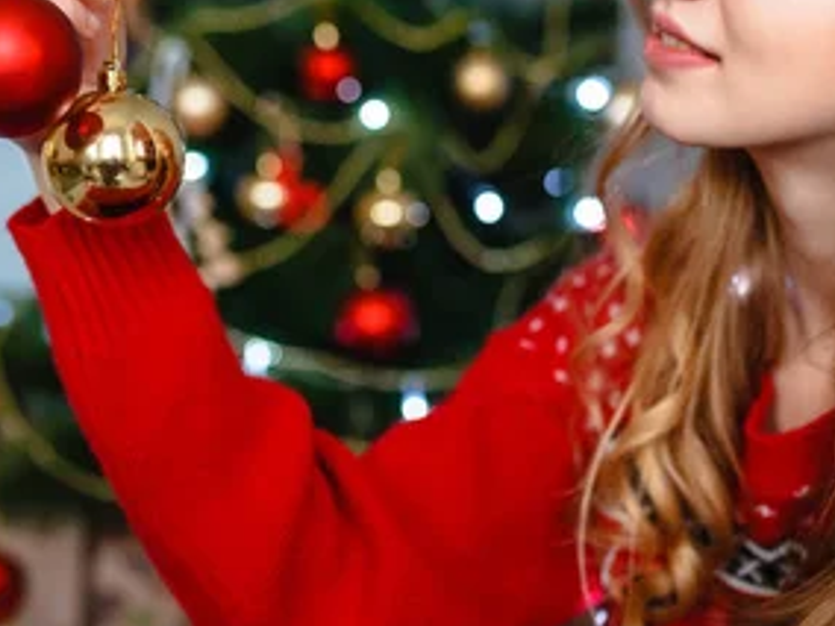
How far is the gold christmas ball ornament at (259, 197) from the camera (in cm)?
195.7
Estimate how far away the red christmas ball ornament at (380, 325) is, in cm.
190.2
